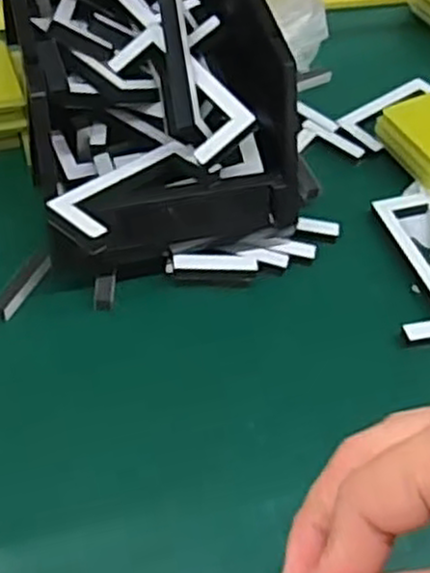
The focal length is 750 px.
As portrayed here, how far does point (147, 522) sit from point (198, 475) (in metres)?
0.035

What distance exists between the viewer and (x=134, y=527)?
380 millimetres

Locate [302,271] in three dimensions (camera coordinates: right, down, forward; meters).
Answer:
(0.055, -0.010, 0.485)

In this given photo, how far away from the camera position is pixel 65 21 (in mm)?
450

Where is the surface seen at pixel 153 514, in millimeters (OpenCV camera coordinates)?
(-31, 111, 386)

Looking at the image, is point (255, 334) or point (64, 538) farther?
point (255, 334)

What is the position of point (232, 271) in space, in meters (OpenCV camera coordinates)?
(0.011, -0.010, 0.462)

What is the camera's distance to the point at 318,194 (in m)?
0.520

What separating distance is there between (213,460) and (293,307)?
115 millimetres

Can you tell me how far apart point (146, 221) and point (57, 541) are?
17.6cm

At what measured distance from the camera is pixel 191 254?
1.509ft

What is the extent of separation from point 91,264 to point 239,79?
0.162 metres

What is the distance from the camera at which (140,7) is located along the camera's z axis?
49.1 centimetres

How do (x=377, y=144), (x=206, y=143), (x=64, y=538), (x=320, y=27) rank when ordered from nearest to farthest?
(x=64, y=538) → (x=206, y=143) → (x=377, y=144) → (x=320, y=27)

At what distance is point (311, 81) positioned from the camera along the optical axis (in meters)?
0.618

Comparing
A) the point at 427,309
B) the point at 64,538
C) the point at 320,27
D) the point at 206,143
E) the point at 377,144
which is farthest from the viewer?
the point at 320,27

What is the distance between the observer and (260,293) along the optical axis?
476mm

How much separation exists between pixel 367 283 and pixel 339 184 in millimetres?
86

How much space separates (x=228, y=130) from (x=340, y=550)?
0.856 feet

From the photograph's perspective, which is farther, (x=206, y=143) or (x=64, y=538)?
(x=206, y=143)

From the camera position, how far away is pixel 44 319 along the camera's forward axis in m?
0.446

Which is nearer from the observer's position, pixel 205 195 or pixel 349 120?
pixel 205 195

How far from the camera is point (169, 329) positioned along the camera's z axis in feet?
1.522
